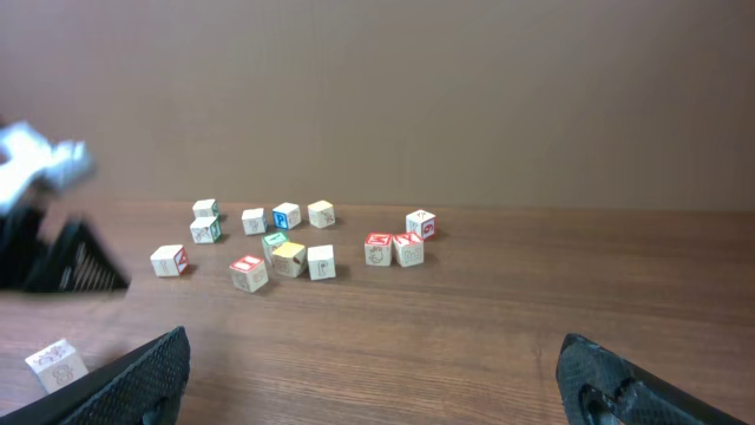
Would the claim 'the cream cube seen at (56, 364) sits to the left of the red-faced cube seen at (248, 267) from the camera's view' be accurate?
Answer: yes
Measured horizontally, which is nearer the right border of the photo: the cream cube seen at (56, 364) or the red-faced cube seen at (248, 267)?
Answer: the red-faced cube
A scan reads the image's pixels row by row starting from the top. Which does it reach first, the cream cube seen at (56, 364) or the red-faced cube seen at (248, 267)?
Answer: the red-faced cube
